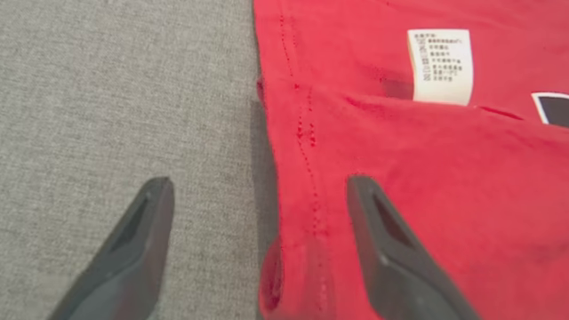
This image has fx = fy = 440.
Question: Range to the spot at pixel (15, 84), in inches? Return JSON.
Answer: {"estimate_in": 6.2}

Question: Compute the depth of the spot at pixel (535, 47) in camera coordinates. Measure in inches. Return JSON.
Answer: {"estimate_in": 9.8}

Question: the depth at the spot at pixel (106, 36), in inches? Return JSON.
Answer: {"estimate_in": 7.1}

